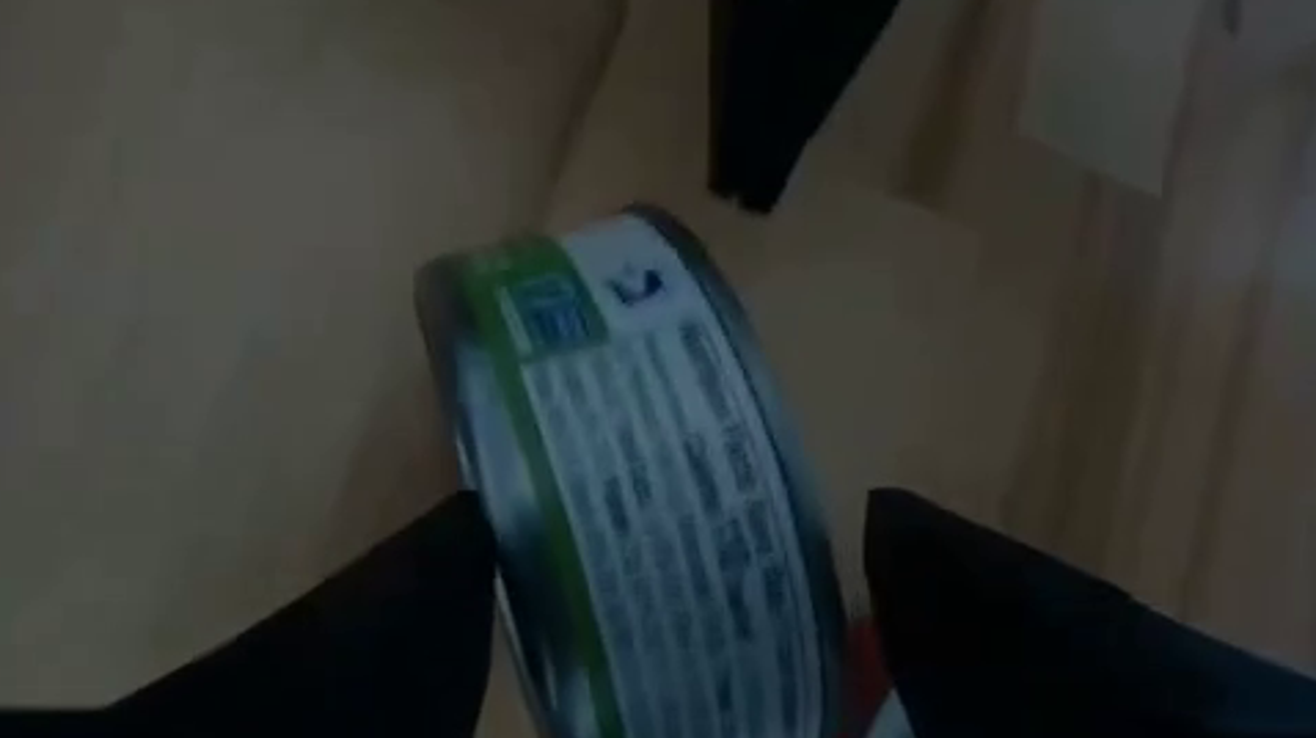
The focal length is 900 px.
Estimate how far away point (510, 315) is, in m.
0.10
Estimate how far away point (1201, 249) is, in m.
0.21
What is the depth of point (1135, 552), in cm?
19.8
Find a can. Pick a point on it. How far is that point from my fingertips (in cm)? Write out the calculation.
Where the fingertips would meet: pixel (686, 530), depth ≈ 10.9 cm
Can: pixel (634, 469), depth ≈ 9.5 cm
Ahead = object depth - fingertip depth = 9.5 - 10.9 = -1.4 cm
Right of the fingertips ≈ -0.7 cm
Down from the fingertips ≈ -0.9 cm
Total distance = sqrt(ahead^2 + right^2 + down^2) = sqrt((-1.4)^2 + (-0.7)^2 + (-0.9)^2) = 1.8 cm
